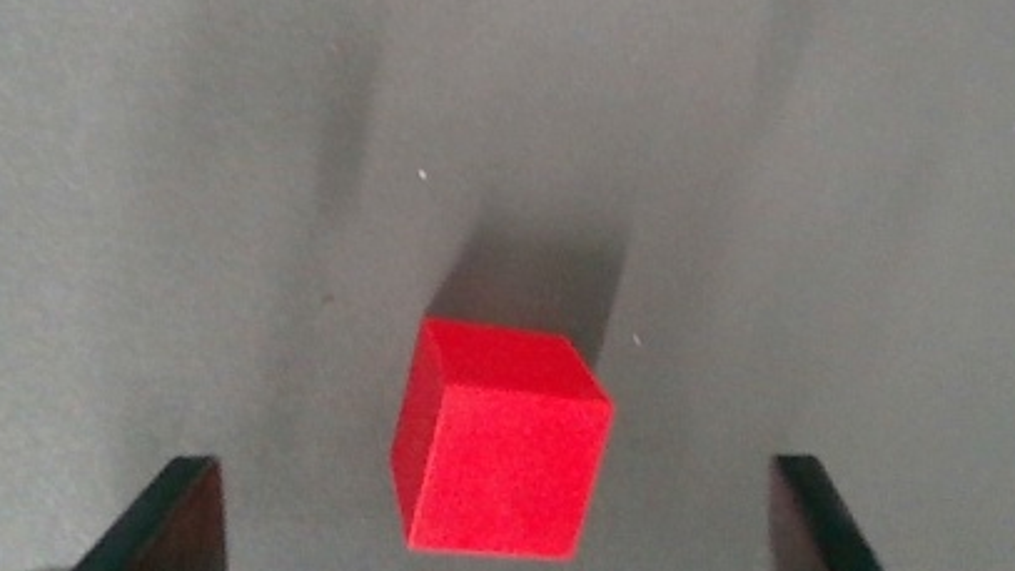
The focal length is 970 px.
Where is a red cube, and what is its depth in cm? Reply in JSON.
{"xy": [502, 425], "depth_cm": 17.7}
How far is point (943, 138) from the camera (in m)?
0.238
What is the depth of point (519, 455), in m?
0.178
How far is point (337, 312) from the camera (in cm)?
20.9
